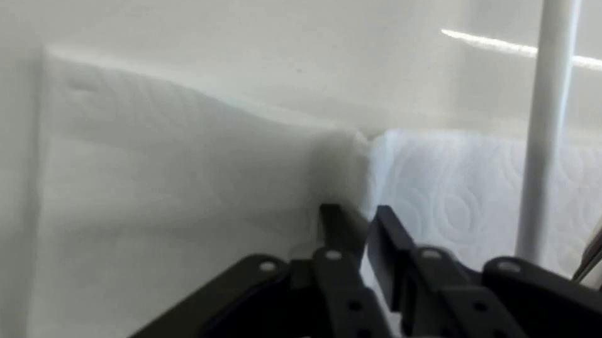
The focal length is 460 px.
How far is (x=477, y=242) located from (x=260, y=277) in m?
0.135

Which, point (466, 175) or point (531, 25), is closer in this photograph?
point (531, 25)

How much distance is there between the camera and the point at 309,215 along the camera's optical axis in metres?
0.190

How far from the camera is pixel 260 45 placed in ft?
0.543

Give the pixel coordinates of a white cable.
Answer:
[546, 114]

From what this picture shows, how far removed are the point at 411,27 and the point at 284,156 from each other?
0.217 ft

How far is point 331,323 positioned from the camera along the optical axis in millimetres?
92

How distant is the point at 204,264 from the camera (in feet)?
0.643

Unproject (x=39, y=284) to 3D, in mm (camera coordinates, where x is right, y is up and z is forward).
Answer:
(-111, -49, 188)

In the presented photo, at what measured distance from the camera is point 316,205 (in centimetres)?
19.0

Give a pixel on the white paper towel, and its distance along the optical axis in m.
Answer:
(166, 239), 0.190 m

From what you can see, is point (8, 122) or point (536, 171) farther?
point (536, 171)

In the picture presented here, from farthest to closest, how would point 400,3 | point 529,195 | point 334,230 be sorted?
point 529,195
point 400,3
point 334,230

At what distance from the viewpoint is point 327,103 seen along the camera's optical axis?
0.180 meters

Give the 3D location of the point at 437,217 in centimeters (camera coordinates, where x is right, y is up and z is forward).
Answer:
(5.9, -2.1, 20.5)

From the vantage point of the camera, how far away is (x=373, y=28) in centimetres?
17.2

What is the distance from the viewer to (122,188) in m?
0.177

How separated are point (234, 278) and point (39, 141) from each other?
0.328ft

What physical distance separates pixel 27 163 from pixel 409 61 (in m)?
0.148
